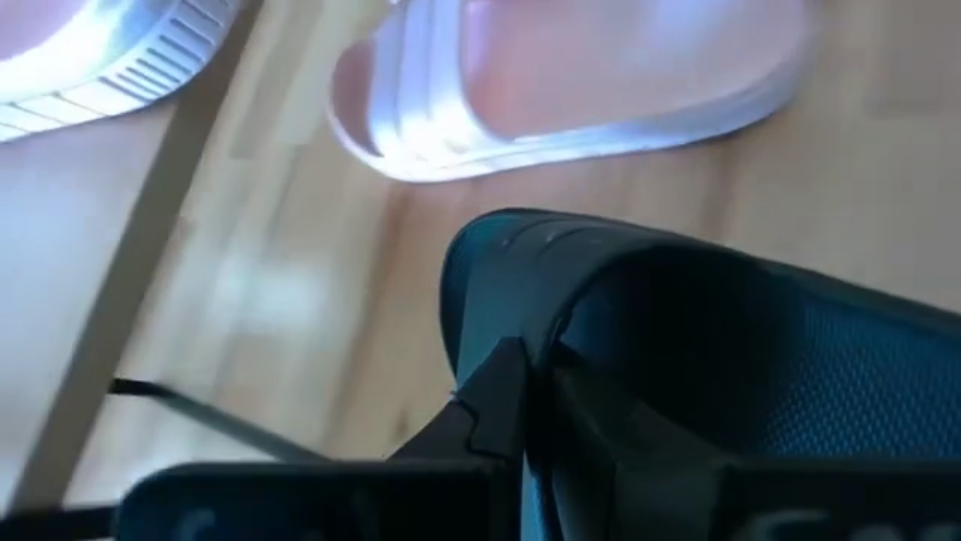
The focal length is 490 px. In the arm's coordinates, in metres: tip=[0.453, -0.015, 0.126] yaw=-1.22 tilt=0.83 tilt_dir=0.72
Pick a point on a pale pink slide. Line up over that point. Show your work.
Pale pink slide: at (488, 84)
Going straight down, the gripper lands at: (608, 418)
Gap right in the picture ≈ -0.034 m
Gap up in the picture ≈ 0.152 m
Picture right, in the arm's axes = (cos(yaw), sin(yaw)) = (cos(-1.22), sin(-1.22)) = (0.344, -0.939)
Picture up, in the arm's axes = (-sin(yaw), cos(yaw)) = (0.939, 0.344)
Move = gap right * picture right + gap up * picture up = -0.034 * (0.344, -0.939) + 0.152 * (0.939, 0.344) = (0.131, 0.084) m
Target = tip + move = (0.453, -0.015) + (0.131, 0.084) = (0.584, 0.069) m
Length of the move = sqrt(0.131^2 + 0.084^2) = 0.156 m
Already lined up (within 0.02 m)? 0.156 >= 0.02, so no
